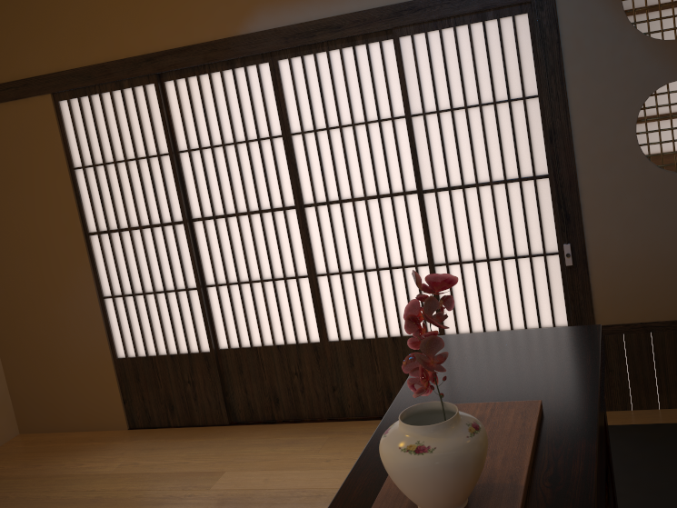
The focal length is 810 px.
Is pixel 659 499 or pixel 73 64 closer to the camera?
pixel 659 499

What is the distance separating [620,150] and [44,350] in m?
3.50

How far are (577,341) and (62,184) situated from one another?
338 cm

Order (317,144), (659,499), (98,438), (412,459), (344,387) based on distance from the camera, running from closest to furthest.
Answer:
1. (412,459)
2. (659,499)
3. (317,144)
4. (344,387)
5. (98,438)

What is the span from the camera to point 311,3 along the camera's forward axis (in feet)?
12.9

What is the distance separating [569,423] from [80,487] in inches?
126

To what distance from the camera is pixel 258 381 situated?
4583 millimetres

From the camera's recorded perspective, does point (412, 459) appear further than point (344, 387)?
No

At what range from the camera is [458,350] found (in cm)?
225

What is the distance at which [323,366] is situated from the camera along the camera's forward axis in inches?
174

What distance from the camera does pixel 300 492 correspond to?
371 cm

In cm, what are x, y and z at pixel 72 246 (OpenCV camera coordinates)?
(-153, -4, 471)

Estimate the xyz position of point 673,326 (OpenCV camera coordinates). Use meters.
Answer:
(1.58, 0.34, 3.73)

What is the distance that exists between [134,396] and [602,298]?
2.74m

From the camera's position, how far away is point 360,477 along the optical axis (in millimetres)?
1617

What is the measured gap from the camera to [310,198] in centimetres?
639

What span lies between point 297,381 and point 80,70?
2.07 metres

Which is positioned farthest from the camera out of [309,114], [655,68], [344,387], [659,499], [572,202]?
[309,114]

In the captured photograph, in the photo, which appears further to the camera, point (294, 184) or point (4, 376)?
point (4, 376)

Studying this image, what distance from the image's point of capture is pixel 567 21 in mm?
3573

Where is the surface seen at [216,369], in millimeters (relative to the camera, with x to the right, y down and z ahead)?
(-687, 652, 4615)

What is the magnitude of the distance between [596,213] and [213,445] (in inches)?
92.6

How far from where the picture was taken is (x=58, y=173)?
462 cm
